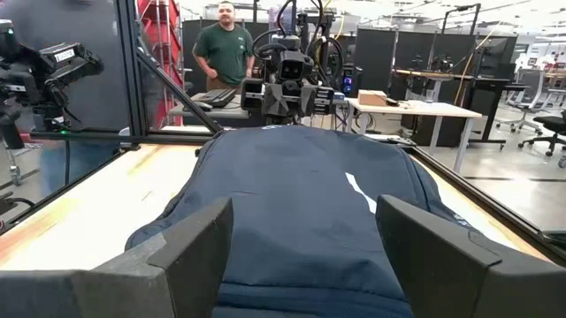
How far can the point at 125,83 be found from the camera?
699 millimetres

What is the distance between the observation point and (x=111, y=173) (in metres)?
0.550

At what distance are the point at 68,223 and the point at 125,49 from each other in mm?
455

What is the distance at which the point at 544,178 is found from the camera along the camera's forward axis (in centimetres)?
323.3

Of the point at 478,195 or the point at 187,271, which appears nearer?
the point at 187,271

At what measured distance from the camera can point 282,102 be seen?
0.531m

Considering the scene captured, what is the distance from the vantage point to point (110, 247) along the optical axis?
0.352 m

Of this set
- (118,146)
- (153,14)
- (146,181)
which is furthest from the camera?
(153,14)

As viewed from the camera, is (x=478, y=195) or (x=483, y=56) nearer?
(x=478, y=195)

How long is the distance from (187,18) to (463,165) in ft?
15.450

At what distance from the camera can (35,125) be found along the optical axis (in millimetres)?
742

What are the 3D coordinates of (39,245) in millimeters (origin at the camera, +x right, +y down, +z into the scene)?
(-294, 104, 348)

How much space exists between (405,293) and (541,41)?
6.227 meters

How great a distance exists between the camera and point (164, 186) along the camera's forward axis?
512 millimetres

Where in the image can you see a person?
(223, 48)

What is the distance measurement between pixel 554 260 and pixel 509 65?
4.950 meters

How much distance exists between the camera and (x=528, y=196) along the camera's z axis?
9.122 ft

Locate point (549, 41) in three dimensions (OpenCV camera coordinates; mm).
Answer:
(4167, -1830, 4424)
